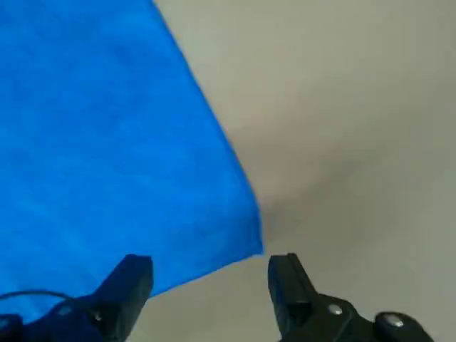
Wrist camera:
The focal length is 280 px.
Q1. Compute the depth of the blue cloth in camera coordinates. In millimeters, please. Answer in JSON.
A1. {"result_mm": 217}

